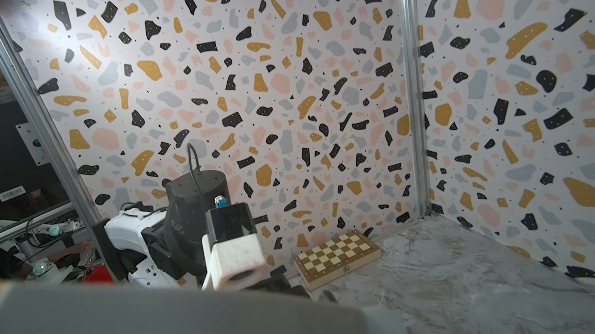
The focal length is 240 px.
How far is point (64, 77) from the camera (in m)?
0.574
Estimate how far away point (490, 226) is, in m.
0.676
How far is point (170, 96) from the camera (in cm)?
64.4
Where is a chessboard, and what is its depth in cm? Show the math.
Pixel: (336, 257)
Edge pixels: (301, 274), (371, 240)
Span in the image = √((371 - 301)² + (274 - 240)²) = 78 px
Real span ≈ 24.2 cm
Depth = focal length × real span / span in the image = 240 × 24.2 / 78 = 74.5 cm
